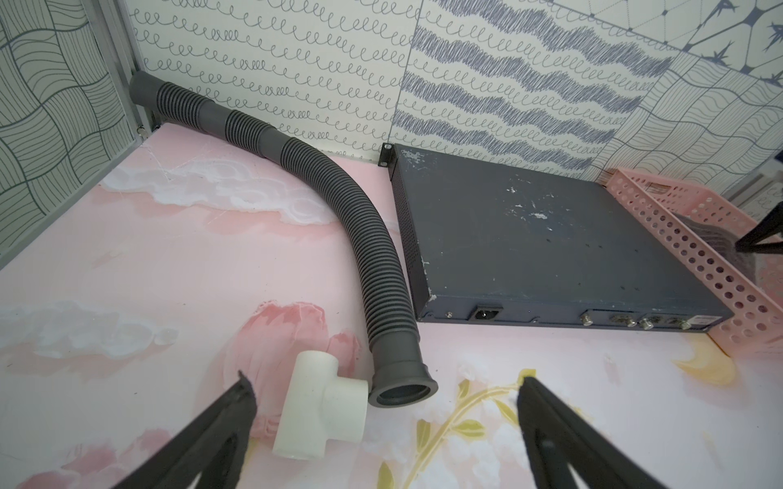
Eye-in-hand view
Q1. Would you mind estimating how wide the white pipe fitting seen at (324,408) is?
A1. 2 in.

